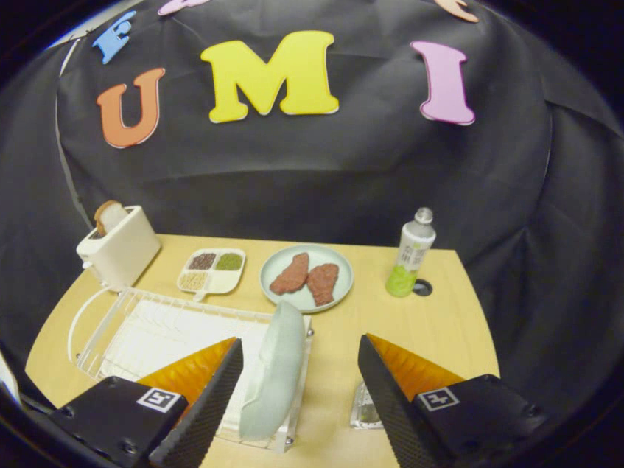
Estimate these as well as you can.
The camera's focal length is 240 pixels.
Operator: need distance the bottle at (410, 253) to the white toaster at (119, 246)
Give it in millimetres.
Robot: 660
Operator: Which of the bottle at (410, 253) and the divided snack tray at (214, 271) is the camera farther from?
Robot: divided snack tray
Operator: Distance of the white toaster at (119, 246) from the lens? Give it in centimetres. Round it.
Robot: 44
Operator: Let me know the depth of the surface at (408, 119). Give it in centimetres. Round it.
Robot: 53
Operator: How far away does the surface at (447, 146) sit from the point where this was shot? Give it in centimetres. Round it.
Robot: 56
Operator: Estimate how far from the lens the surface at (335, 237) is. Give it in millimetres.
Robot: 784
